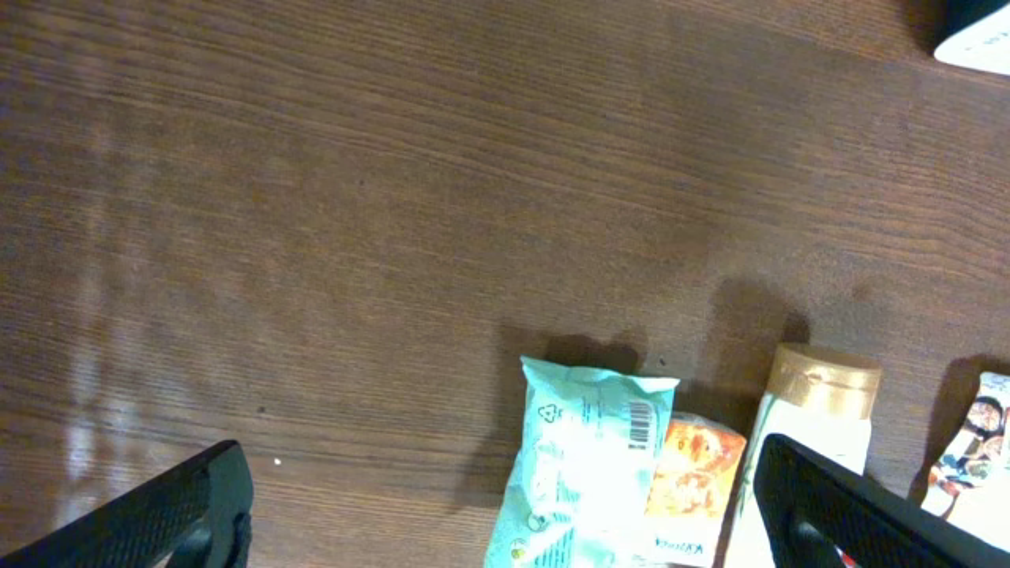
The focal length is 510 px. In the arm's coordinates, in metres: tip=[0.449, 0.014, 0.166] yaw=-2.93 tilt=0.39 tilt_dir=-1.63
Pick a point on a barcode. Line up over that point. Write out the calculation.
Barcode: at (639, 411)
Spot straight below the gripper: (467, 323)
Offset right in the image ≈ 0.085 m
Offset up in the image ≈ -0.040 m
Image right, in the arm's axes = (cos(yaw), sin(yaw)) = (cos(-2.93), sin(-2.93)) = (-0.978, -0.210)
Image up, in the arm's axes = (-sin(yaw), cos(yaw)) = (0.210, -0.978)
Move = offset right × image right + offset up × image up = 0.085 × (-0.978, -0.210) + (-0.040) × (0.210, -0.978) = (-0.092, 0.021) m
Goal = tip + move = (0.449, 0.014) + (-0.092, 0.021) = (0.357, 0.035) m
Distance to move = √((-0.092)² + 0.021²) = 0.094 m
Already lined up (within 0.02 m)? 0.094 ≥ 0.02, so no
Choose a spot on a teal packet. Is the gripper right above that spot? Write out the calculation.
Teal packet: at (597, 409)
Spot straight below the gripper: (467, 323)
Offset right in the image ≈ 0.062 m
Offset up in the image ≈ -0.037 m
Image right, in the arm's axes = (cos(yaw), sin(yaw)) = (cos(-2.93), sin(-2.93)) = (-0.978, -0.210)
Image up, in the arm's axes = (-sin(yaw), cos(yaw)) = (0.210, -0.978)
Move = offset right × image right + offset up × image up = 0.062 × (-0.978, -0.210) + (-0.037) × (0.210, -0.978) = (-0.068, 0.023) m
Goal = tip + move = (0.449, 0.014) + (-0.068, 0.023) = (0.381, 0.037) m
Distance to move = √((-0.068)² + 0.023²) = 0.072 m
Lined up (within 0.02 m)? 0.072 ≥ 0.02, so no
